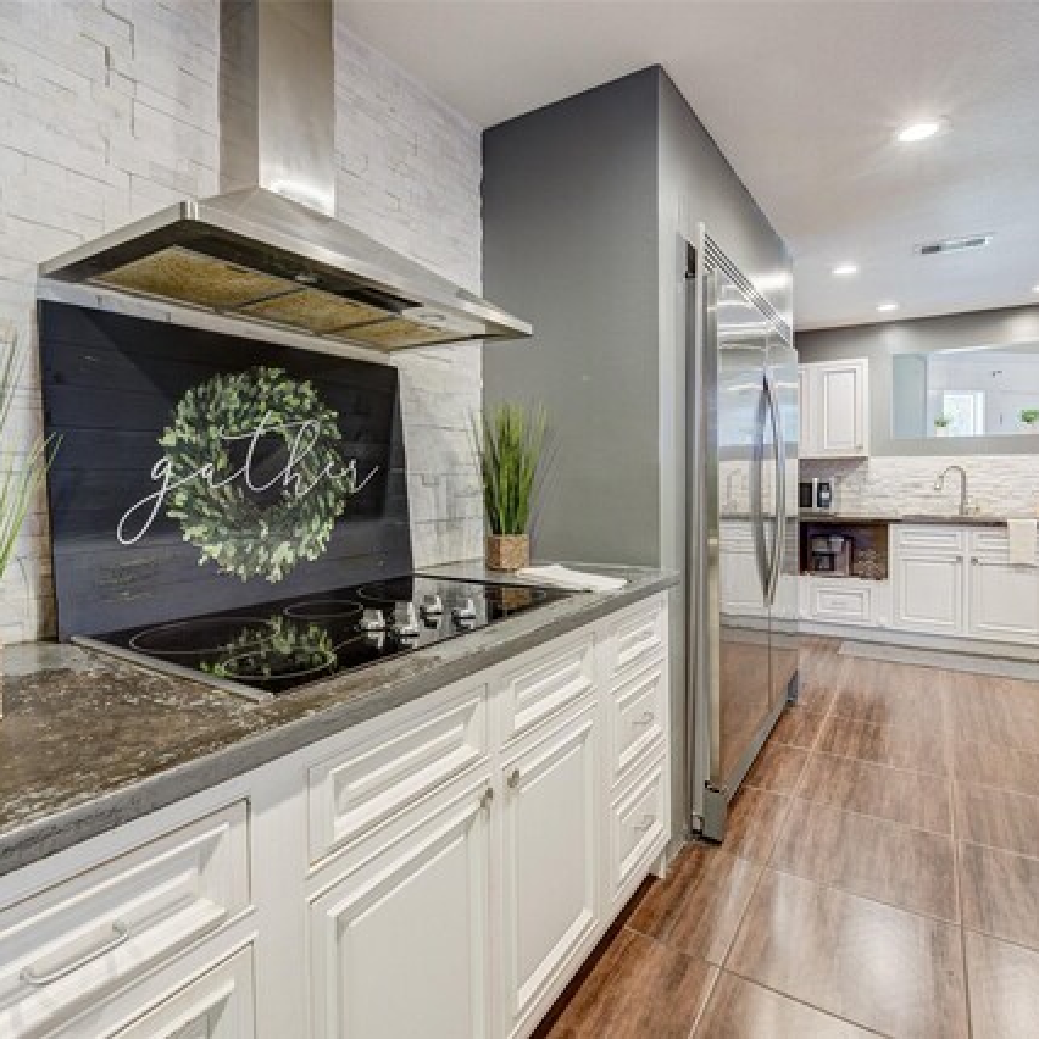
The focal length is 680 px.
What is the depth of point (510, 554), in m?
2.137
